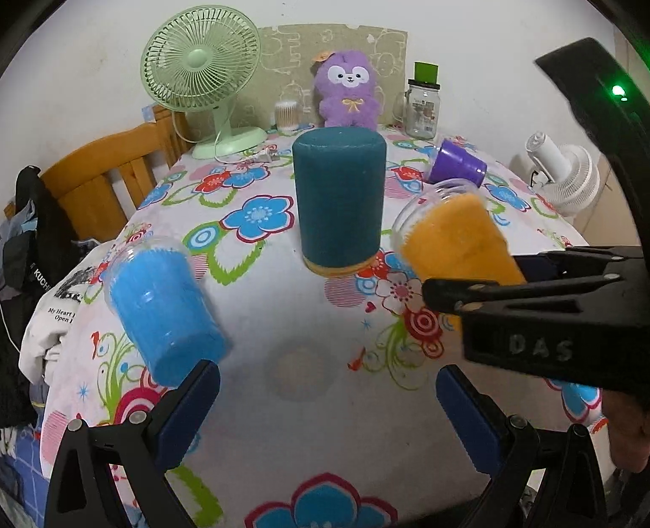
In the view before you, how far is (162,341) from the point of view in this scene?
0.367 feet

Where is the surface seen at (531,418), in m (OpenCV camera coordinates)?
(0.139, 0.098, 0.109)

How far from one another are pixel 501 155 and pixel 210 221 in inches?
35.15

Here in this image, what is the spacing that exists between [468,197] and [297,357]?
143 mm

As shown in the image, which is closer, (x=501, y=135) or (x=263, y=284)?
(x=263, y=284)

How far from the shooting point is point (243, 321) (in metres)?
0.180

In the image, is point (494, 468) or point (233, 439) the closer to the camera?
point (494, 468)

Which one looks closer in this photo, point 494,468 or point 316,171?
point 494,468

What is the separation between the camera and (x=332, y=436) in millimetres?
120

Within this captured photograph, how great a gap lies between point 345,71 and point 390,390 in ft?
1.943

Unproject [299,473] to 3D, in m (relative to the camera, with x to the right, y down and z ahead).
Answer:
(-0.014, 0.110, 0.104)

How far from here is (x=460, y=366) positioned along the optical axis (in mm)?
146

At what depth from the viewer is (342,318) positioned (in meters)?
0.179

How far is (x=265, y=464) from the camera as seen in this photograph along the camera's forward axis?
108mm

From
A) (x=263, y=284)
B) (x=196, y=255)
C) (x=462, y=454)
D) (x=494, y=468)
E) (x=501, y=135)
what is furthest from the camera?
(x=501, y=135)

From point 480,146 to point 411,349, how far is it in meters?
0.795

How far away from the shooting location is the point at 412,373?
0.478 ft

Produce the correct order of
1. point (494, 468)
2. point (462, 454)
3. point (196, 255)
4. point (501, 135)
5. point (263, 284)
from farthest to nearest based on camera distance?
point (501, 135), point (196, 255), point (263, 284), point (462, 454), point (494, 468)

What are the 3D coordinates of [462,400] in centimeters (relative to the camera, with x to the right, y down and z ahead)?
(5.1, 4.9, 7.7)

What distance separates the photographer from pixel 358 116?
49.8cm

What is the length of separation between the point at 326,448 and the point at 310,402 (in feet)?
0.097

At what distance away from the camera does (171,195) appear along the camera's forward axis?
1.149ft

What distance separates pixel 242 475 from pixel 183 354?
0.076m
